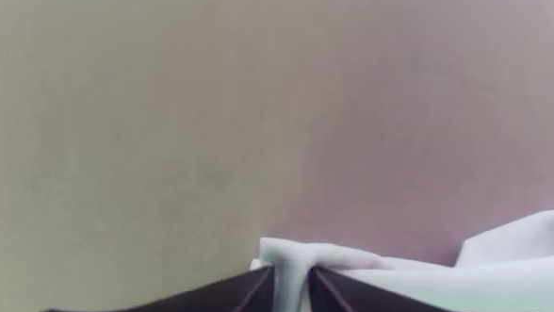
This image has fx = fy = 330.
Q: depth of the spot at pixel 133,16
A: 5.7 inches
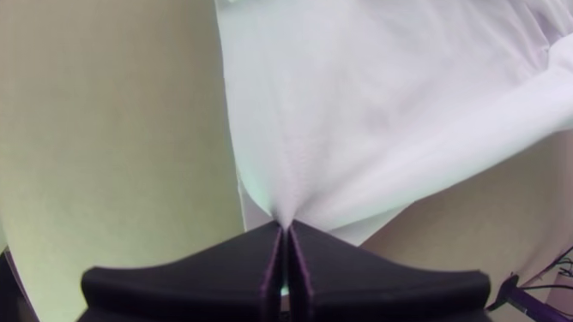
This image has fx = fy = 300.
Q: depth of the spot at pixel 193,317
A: 1.5 inches
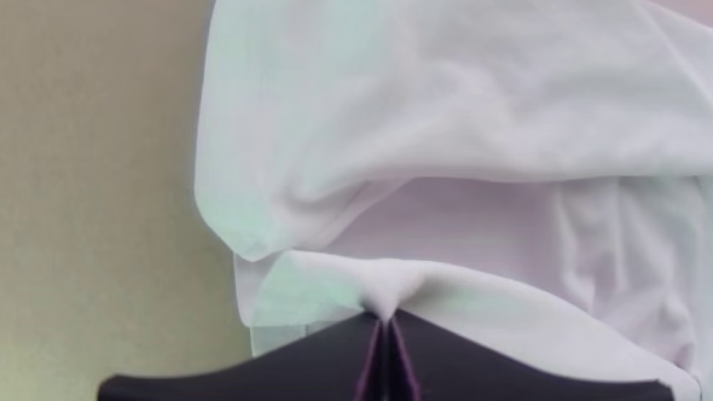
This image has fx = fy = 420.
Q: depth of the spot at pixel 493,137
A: 6.8 inches
